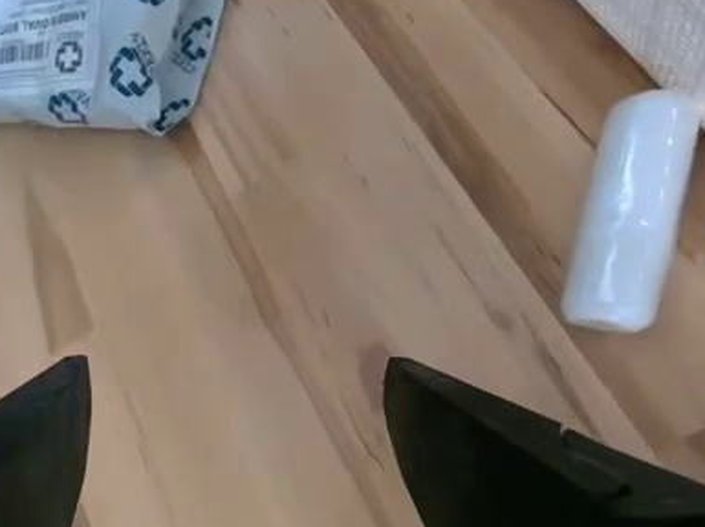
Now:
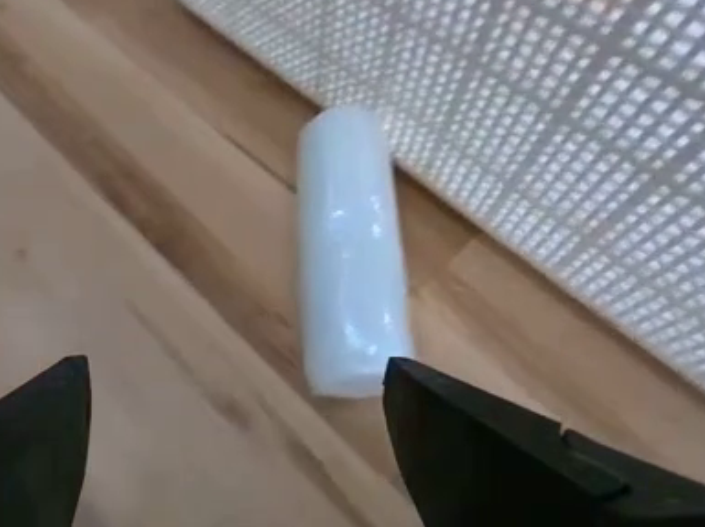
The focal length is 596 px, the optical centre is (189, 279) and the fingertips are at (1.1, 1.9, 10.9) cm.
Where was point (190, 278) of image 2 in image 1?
[487, 217]
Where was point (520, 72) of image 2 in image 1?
out of view
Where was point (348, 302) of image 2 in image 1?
[609, 264]
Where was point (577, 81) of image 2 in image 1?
out of view
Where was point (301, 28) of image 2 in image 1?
[635, 14]
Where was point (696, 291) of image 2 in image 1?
out of view
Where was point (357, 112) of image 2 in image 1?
[672, 98]
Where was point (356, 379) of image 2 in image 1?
[597, 322]
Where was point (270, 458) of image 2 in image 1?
[521, 355]
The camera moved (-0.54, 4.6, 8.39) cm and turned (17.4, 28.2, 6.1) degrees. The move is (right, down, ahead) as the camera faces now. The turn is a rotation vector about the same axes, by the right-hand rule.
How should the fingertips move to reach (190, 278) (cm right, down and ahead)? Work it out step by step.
Same point in image 1: (487, 217)
Lens distortion: small
Corrected for the turn = (487, 217) rotated by (-17.4, -28.2, -6.1) degrees = (174, 386)
Disparity in y = 386 - 278 = 108 px
Pixels from centre = 386 - 279 = 107 px
Depth = (focal length · move down - pixels from centre · move ahead) / disparity = (596 · 4.6 - 107 · 8.39) / 108 = (2741.6 - 897.73) / 108 = 1843.87 / 108 = 17.1 cm
Right of the camera = (x - centre x) · depth / focal length = (190 - 189) · 17.1 / 596 = 0.0 cm
Down from the camera = (y - centre y) · depth / focal length = (278 - 279) · 17.1 / 596 = 0.0 cm
From the fingertips = (right, down, depth) - fingertips = (0.0, 0.0, 17.1) - (1.1, 1.9, 10.9) = (-1.1, -1.9, 6.2) cm
Between the fingers? no
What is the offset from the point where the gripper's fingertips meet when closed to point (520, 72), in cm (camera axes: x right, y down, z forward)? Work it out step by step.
Same point in image 1: out of view, so can't triangulate
Depth by eye ≈ 12.3 cm
Right of the camera = (x - centre x) · depth / focal length = (520 - 189) · 12.3 / 596 = 6.8 cm
Down from the camera = (y - centre y) · depth / focal length = (72 - 279) · 12.3 / 596 = -4.3 cm
From the fingertips = (right, down, depth) - fingertips = (6.8, -4.3, 12.3) - (1.1, 1.9, 10.9) = (5.7, -6.2, 1.4) cm
Between the fingers? no
